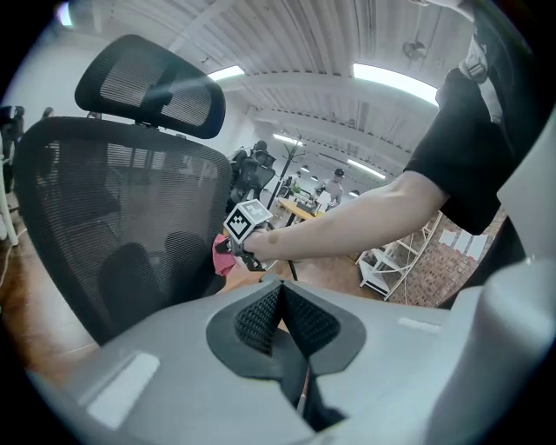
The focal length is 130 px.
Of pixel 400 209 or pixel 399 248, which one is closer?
pixel 400 209

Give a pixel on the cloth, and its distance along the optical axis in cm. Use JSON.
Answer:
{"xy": [225, 258], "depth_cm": 34.8}

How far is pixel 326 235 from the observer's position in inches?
8.02

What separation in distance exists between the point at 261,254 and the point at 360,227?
19.4cm

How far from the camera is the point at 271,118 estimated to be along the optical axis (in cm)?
355.0

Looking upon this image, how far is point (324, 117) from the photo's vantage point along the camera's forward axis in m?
2.867

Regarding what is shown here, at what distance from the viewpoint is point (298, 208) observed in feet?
5.806

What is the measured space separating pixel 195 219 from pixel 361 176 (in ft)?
16.264

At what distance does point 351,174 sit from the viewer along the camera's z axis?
13.483ft

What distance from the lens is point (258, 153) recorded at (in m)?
1.528

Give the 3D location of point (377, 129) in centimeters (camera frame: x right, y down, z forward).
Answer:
(219.0, -199.5, 219.2)

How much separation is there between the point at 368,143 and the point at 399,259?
2722 millimetres

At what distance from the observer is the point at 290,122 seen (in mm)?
3342

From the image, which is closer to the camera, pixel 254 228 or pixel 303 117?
pixel 254 228

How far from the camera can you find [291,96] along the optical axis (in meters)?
2.456

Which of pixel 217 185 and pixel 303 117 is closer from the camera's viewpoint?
pixel 217 185

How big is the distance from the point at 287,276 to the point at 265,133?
5003mm

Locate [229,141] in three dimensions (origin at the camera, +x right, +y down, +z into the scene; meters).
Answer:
(-1.576, -2.471, 3.720)
